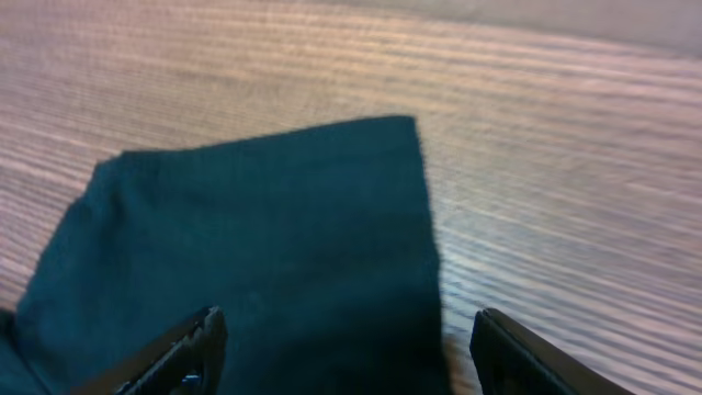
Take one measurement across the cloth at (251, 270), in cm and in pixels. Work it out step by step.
True size ≈ 17.0 cm
Edges: (27, 291), (437, 253)
Apparent size = √((437 − 27)² + (291 − 253)²) = 412 px
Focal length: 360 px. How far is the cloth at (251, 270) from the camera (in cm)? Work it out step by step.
Distance = focal length × true size ÷ apparent size = 360 × 17.0 ÷ 412 = 14.9 cm
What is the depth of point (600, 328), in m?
0.12
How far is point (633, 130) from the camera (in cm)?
15.3
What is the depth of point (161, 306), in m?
0.14
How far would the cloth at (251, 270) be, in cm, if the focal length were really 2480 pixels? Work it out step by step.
Distance = focal length × true size ÷ apparent size = 2480 × 17.0 ÷ 412 = 102.3 cm
